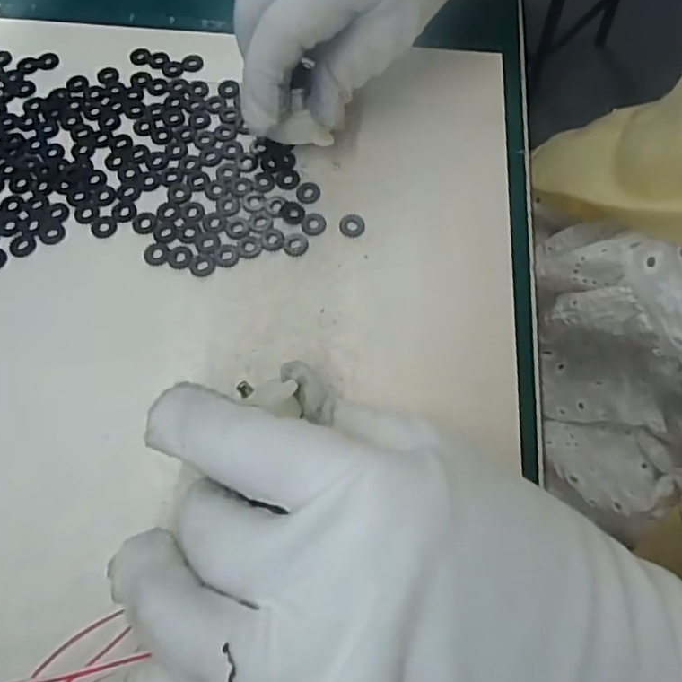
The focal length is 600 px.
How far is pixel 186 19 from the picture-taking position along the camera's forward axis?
295 millimetres

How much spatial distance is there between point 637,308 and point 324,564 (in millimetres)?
173

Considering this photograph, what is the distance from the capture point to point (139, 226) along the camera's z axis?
0.26 meters

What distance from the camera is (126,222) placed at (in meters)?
0.26

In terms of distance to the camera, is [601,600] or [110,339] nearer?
[601,600]

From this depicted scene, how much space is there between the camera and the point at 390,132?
271mm

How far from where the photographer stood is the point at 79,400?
0.766 feet

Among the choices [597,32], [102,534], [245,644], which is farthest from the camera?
[597,32]

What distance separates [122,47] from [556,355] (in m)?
0.30

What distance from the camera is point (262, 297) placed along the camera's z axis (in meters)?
0.25

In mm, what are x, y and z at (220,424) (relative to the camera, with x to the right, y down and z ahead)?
(-35, 22, 182)

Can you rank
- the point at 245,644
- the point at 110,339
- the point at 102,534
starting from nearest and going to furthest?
the point at 245,644
the point at 102,534
the point at 110,339

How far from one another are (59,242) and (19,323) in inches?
1.46

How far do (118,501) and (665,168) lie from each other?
23.9 cm

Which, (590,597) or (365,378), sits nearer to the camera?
(590,597)

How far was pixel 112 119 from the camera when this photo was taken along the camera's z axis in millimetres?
272

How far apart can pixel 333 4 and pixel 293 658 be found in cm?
20.7

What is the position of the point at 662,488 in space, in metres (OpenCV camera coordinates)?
(0.148, 0.063, 0.295)

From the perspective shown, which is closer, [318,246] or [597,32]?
[318,246]

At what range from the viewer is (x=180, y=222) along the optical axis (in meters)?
0.26

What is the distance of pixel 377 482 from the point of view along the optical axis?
169 millimetres

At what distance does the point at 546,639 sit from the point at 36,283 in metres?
0.22

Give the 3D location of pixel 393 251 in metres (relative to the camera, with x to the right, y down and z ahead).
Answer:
(0.022, -0.040, 0.250)
